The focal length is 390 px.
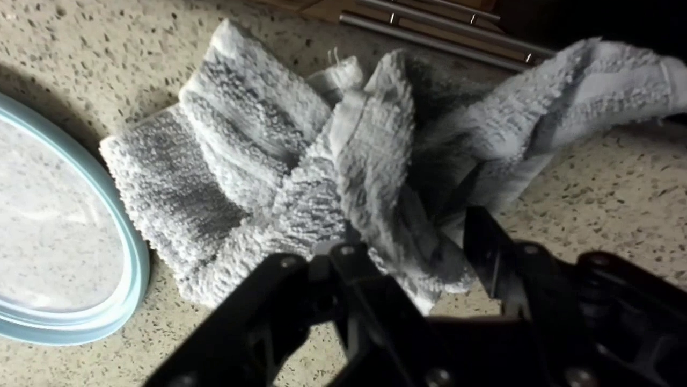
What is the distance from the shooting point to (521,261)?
4.74 inches

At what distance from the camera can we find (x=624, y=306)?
10.7 cm

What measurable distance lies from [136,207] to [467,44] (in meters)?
0.162

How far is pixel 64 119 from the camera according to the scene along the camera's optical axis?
7.95 inches

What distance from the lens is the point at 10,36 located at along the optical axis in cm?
18.3

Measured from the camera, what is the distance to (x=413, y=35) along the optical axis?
170 mm

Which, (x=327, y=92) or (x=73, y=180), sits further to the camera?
(x=73, y=180)

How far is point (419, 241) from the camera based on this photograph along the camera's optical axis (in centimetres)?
15.7

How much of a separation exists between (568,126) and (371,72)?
8.0 centimetres

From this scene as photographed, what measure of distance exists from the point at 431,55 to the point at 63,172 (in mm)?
205

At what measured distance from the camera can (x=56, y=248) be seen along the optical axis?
0.819 ft

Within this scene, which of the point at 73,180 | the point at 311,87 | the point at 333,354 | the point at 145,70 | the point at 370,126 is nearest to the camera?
the point at 370,126

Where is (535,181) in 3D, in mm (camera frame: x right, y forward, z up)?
(91, 190, 6)

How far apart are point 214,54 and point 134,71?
0.059 metres

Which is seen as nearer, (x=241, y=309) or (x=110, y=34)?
(x=241, y=309)

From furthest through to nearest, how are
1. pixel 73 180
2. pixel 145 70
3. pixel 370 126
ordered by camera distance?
1. pixel 73 180
2. pixel 145 70
3. pixel 370 126

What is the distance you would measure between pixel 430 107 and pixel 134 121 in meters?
0.146

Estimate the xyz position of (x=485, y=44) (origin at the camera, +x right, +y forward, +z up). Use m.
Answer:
(0.060, 0.169, 0.064)

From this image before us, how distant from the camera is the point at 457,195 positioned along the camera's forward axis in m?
0.174

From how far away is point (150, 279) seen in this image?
25.5cm

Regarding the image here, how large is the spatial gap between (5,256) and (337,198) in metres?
0.248

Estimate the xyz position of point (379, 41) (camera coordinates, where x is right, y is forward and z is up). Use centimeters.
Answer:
(1.4, 16.9, 6.6)
